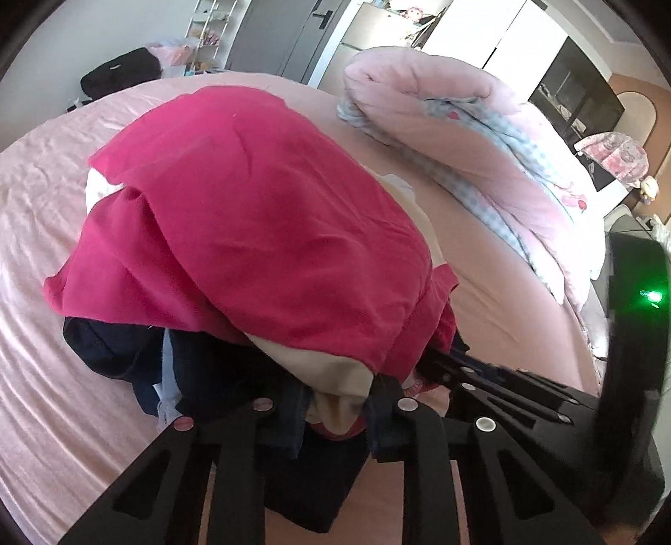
please estimate depth for point 467,229
Report lengths in inches. -> 18.8 in
please estimate depth for point 251,239
Report lengths in inches. -> 3.8 in
please estimate depth for point 254,286
Report lengths in inches. -> 3.5 in
please estimate depth for point 444,206
Report lengths in inches. -> 19.8 in
please estimate depth for point 287,368
Report lengths in inches. -> 3.4 in
please estimate depth for point 464,92
Report lengths in inches. -> 16.6 in
What distance is point 321,106 from the camera at in inches? -> 25.8 in
